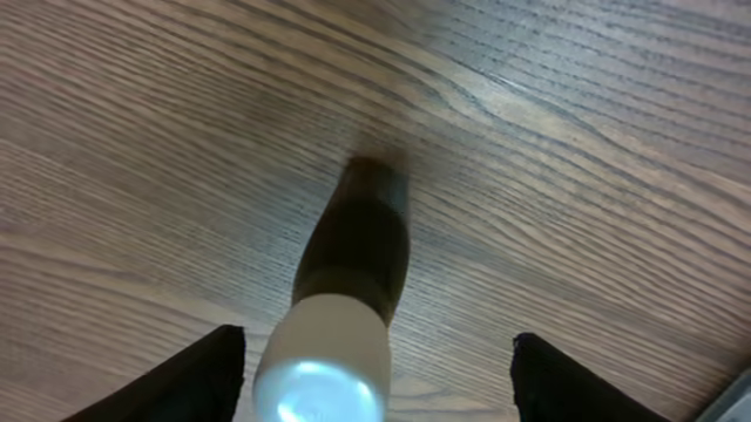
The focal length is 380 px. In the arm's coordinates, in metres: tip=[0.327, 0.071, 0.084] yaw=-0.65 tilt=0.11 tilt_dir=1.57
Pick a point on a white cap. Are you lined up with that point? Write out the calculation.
White cap: at (324, 367)
Where the gripper would land: (372, 346)
Gap right in the picture ≈ -0.008 m
Gap up in the picture ≈ 0.010 m (measured in the arm's xy plane; from this camera angle, the point appears below the landing spot)
Picture right, in the arm's axes = (cos(yaw), sin(yaw)) = (cos(-0.65), sin(-0.65)) = (0.796, -0.605)
Picture up, in the arm's axes = (-sin(yaw), cos(yaw)) = (0.605, 0.796)
Move = gap right * picture right + gap up * picture up = -0.008 * (0.796, -0.605) + 0.010 * (0.605, 0.796) = (0.000, 0.013) m
Goal = tip + move = (0.327, 0.071) + (0.000, 0.013) = (0.327, 0.084) m
Distance to move = sqrt(0.000^2 + 0.013^2) = 0.013 m
Lined up (within 0.02 m)? 0.013 < 0.02, so yes
